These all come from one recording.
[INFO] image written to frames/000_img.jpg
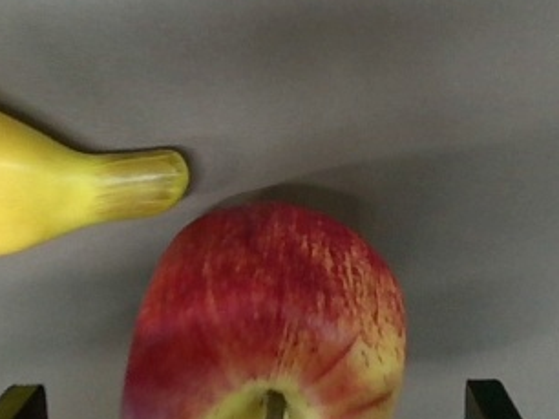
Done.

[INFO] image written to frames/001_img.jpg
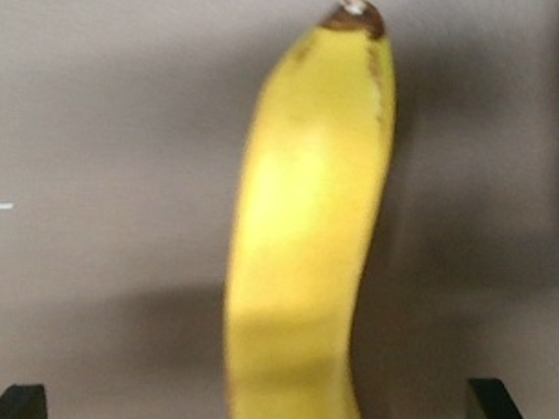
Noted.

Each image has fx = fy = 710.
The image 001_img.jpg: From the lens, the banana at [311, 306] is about 17.2 centimeters away.
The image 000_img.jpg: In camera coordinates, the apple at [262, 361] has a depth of 15.2 centimeters.
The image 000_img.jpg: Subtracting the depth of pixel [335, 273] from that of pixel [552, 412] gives 7.3 centimeters.
